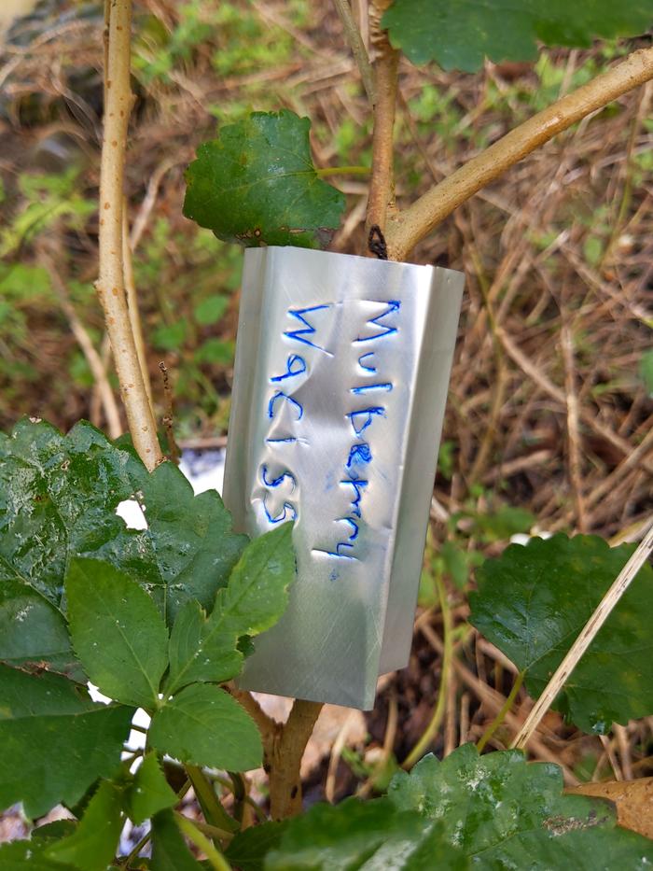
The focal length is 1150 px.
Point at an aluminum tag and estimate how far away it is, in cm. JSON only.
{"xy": [340, 456], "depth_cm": 22.6}
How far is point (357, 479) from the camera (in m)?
0.226
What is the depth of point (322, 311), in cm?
22.2
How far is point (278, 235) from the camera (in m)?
0.241
